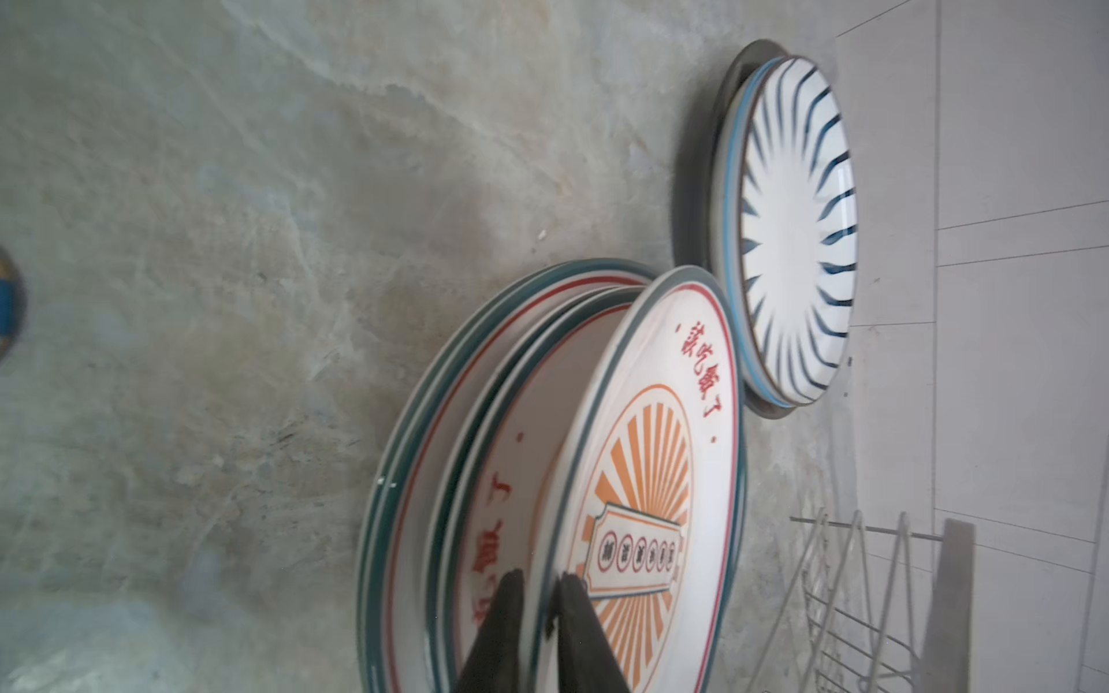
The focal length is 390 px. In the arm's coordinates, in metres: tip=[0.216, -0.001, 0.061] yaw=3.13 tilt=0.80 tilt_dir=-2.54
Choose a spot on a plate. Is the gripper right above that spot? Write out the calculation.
Plate: at (436, 410)
Going straight down, the gripper lands at: (443, 515)
Error right in the picture: about -0.013 m
Error up in the picture: about 0.038 m
Picture right, in the arm's axes = (cos(yaw), sin(yaw)) = (cos(3.13), sin(3.13)) = (-1.000, 0.012)
Picture up, in the arm's axes = (-sin(yaw), cos(yaw)) = (-0.012, -1.000)
Move = error right * picture right + error up * picture up = -0.013 * (-1.000, 0.012) + 0.038 * (-0.012, -1.000) = (0.013, -0.038) m
Goal = tip + move = (0.216, -0.001) + (0.013, -0.038) = (0.229, -0.039) m
Length of the move = sqrt(0.013^2 + (-0.038)^2) = 0.040 m
Lined up (within 0.02 m)? 0.040 >= 0.02, so no
